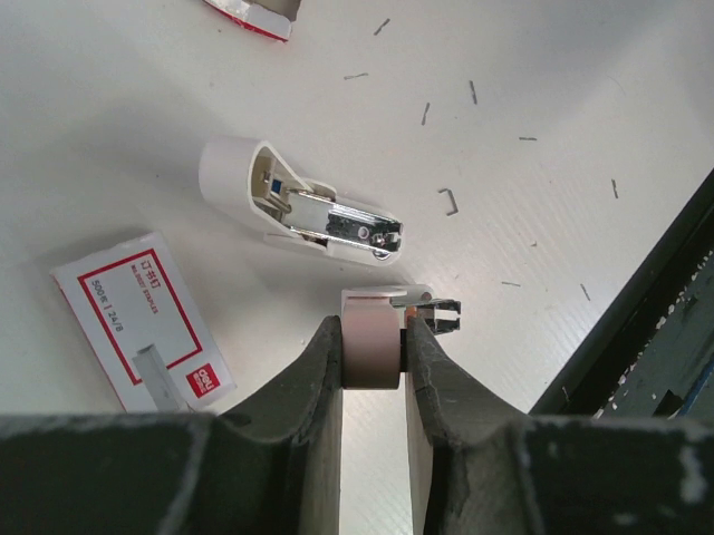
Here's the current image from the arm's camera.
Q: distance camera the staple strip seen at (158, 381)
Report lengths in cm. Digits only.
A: 17.7
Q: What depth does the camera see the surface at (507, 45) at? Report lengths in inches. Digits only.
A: 10.4
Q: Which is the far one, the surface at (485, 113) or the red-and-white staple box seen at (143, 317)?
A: surface at (485, 113)
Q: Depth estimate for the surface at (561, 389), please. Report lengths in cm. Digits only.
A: 28.1
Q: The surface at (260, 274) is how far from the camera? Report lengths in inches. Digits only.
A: 8.2
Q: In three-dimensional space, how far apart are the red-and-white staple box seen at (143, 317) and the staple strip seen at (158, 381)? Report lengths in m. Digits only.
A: 0.024
